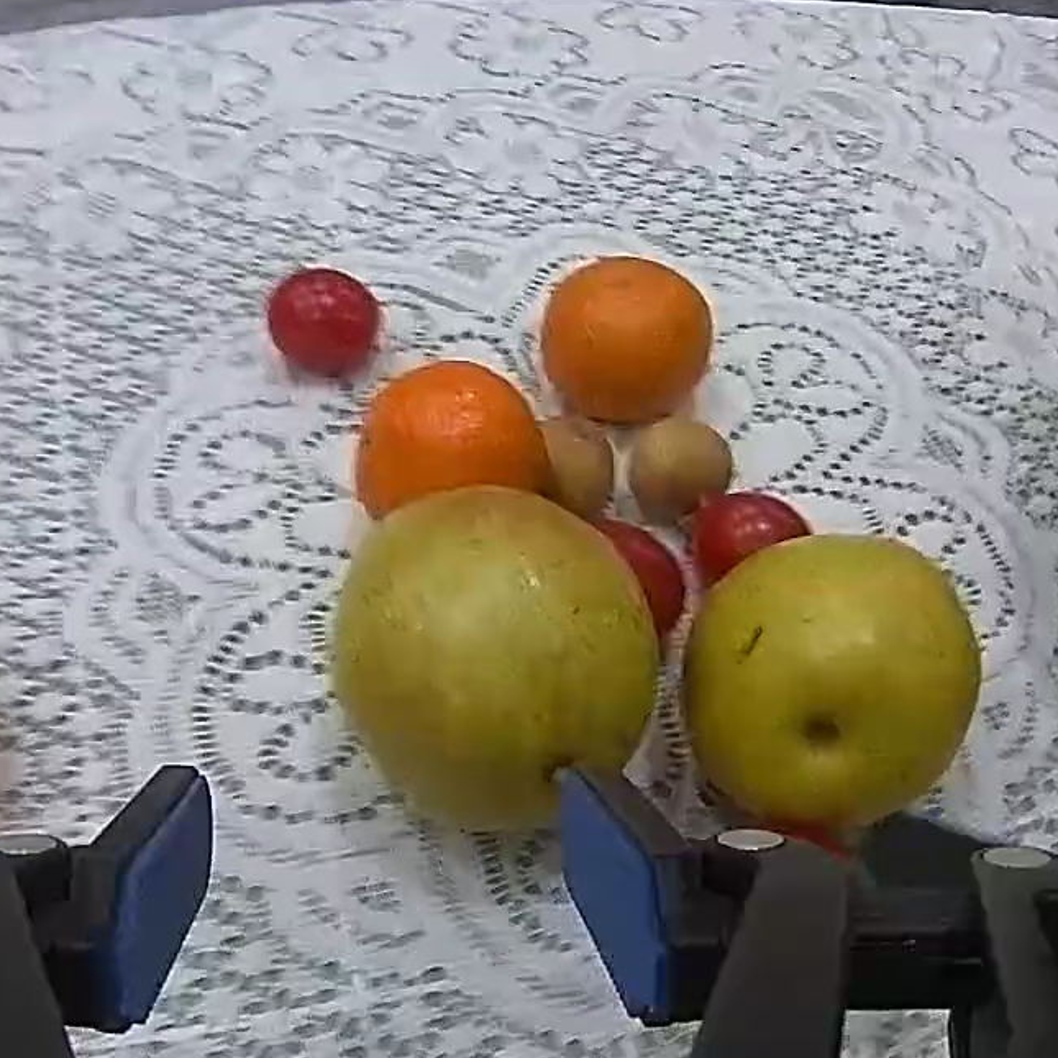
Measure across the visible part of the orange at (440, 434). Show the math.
Physical size: about 4.2 cm
Endpoints: (359, 446), (537, 420)
Apparent size = sqrt((537 - 359)^2 + (446 - 420)^2) = 180 px
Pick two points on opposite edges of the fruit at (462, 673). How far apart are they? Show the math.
Physical size: about 5.9 cm
Endpoints: (367, 747), (615, 556)
Apparent size = sqrt((615 - 367)^2 + (747 - 556)^2) = 313 px
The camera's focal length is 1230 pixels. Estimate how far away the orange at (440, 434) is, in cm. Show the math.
Depth = focal length * physical size / apparent size = 1230 * 4.2 / 180 = 28.7 cm
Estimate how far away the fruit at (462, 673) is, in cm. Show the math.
Depth = focal length * physical size / apparent size = 1230 * 5.9 / 313 = 23.2 cm
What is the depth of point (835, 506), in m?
0.317
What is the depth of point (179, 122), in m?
0.451
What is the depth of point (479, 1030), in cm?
22.0
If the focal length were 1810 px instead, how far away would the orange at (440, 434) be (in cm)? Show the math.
Depth = focal length * physical size / apparent size = 1810 * 4.2 / 180 = 42.2 cm
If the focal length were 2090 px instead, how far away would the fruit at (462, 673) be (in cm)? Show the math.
Depth = focal length * physical size / apparent size = 2090 * 5.9 / 313 = 39.4 cm
